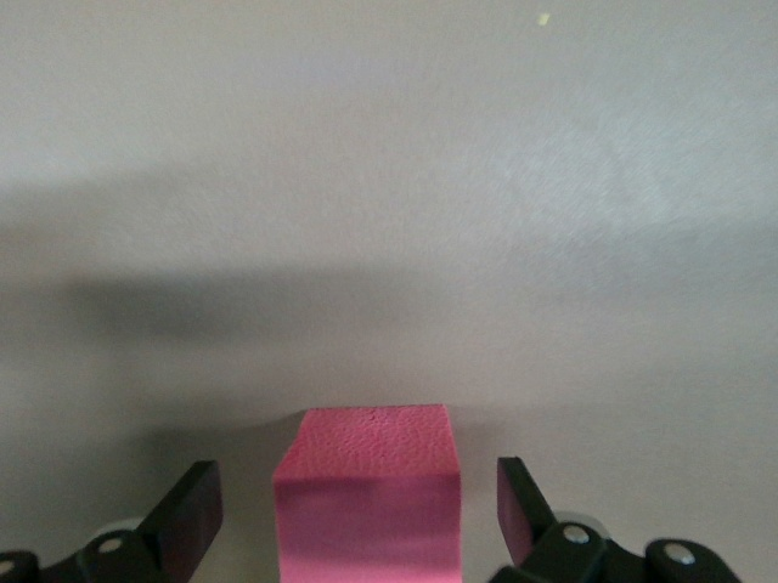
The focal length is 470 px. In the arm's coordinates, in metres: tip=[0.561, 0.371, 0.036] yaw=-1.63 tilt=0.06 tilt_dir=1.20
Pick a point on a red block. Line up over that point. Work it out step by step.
Red block: pixel (368, 492)
Going straight down, the gripper lands at: (360, 464)
Gap right in the image ≈ 0.005 m
Gap up in the image ≈ 0.002 m
Image right, in the arm's axes = (cos(yaw), sin(yaw)) = (cos(-1.63), sin(-1.63)) = (-0.059, -0.998)
Image up, in the arm's axes = (-sin(yaw), cos(yaw)) = (0.998, -0.059)
Move = gap right × image right + gap up × image up = 0.005 × (-0.059, -0.998) + 0.002 × (0.998, -0.059) = (0.002, -0.005) m
Target = tip + move = (0.561, 0.371) + (0.002, -0.005) = (0.563, 0.366) m
Distance to move = √(0.002² + (-0.005)²) = 0.005 m
Lined up before moving (within 0.02 m)? 0.005 < 0.02, so yes
